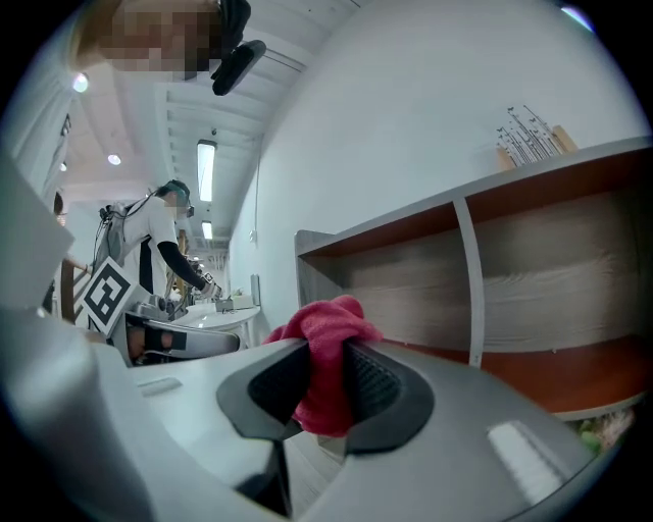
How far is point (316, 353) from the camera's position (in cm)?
8.9

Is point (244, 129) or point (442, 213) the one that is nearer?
point (442, 213)

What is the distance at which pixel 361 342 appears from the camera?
0.298ft

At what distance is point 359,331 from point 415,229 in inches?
7.15

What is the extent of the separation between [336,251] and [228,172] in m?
2.59

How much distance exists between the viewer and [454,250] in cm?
21.0

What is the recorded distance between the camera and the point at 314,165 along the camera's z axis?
553 millimetres

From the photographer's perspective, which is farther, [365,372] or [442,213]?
[442,213]

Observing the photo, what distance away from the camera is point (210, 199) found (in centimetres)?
192.5

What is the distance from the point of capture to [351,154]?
1.297 ft

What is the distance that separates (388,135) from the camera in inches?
11.74

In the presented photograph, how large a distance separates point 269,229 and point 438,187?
0.93 meters

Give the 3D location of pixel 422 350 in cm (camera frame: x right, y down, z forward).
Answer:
(17.3, 16.1, 22.9)

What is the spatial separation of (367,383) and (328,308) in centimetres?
5.2

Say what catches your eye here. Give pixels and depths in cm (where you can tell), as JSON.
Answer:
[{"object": "cloth", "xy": [324, 325], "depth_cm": 9.4}, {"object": "shelf", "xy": [571, 286]}]

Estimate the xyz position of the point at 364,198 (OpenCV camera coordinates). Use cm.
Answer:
(9.5, -15.6, 36.2)

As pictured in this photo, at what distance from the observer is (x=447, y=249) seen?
0.722 feet

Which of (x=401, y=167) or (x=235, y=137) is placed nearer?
(x=401, y=167)
